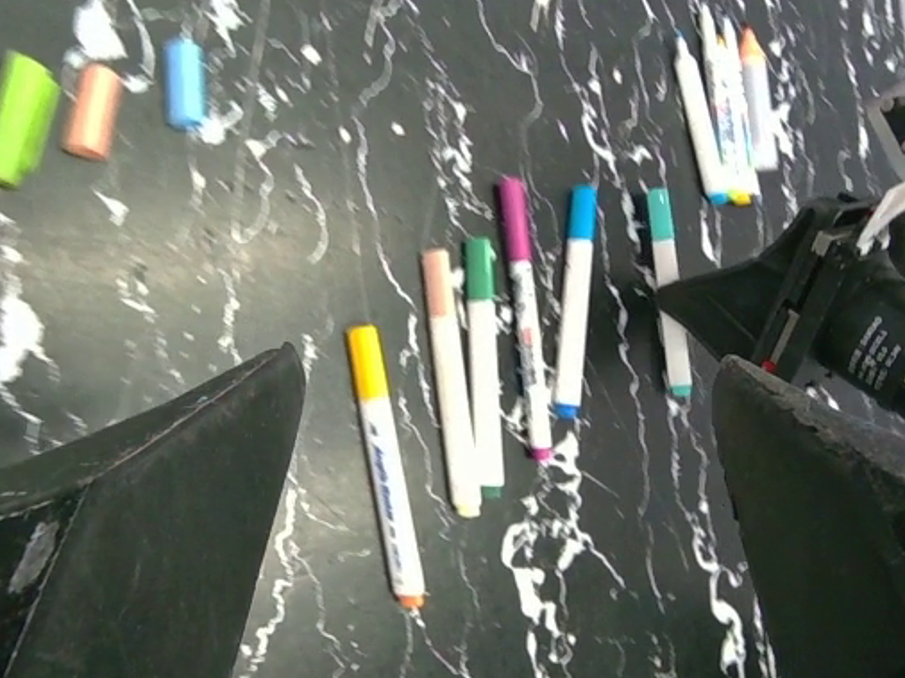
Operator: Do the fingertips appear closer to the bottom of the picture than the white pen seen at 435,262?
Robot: yes
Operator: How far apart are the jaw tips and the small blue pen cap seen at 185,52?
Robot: 19.2 cm
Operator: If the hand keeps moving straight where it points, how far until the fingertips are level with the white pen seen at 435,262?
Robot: 13.0 cm
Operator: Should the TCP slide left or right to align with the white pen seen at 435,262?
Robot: left
